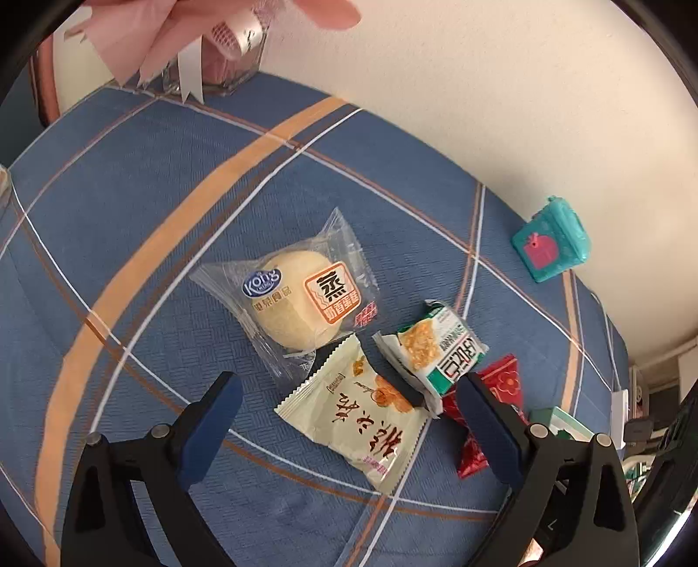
Q: Checking: how far is the green-and-white packet @ (436,349) from my camera right now? Round it. Write numbers in words.
A: sixteen centimetres
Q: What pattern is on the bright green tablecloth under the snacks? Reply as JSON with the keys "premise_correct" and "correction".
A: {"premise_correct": false, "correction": "The tablecloth is blue, not bright green, and has orange, white and brown stripes."}
Q: Work out how far the cream packet @ (357,419) is from the camera's viewpoint. Round it. Write numbers in words.
A: fourteen centimetres
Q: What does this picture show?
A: A gripper reaches over several wrapped snacks and a small teal container on a blue striped tablecloth, with a pale wall behind.
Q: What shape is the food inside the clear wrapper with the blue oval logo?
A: Round
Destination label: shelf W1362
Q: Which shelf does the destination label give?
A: The label gives shelf W1362.
